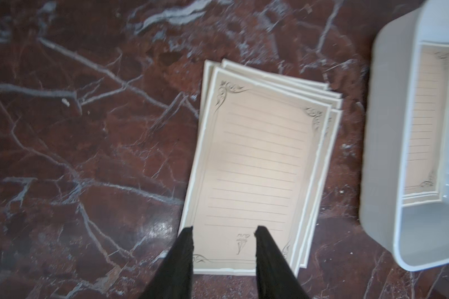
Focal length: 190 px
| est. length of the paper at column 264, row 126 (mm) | 256 |
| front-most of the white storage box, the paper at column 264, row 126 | paper |
